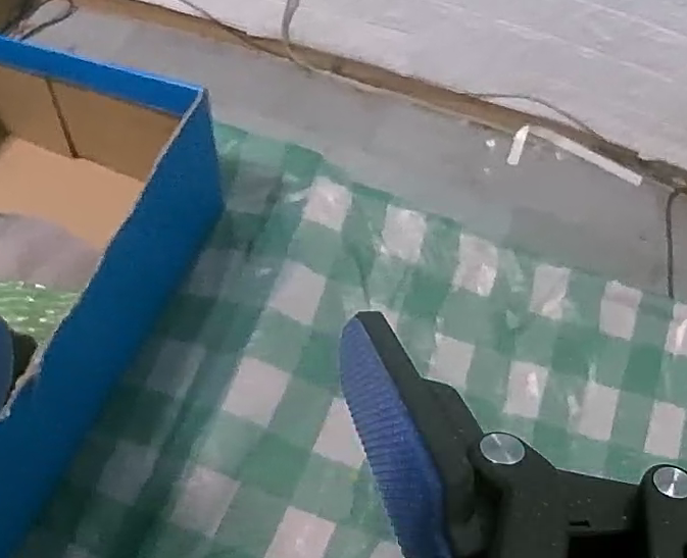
Work out how far point [686, 237] is from the camera's viewpoint. Measure in cm. Answer: I'd say 92.4 centimeters.
Camera-to-point [185, 297] range in cm? Answer: Roughly 39.2 centimeters.
Is point [147, 347] nearer to the point the photo was taken from than point [450, 180]? Answer: Yes.
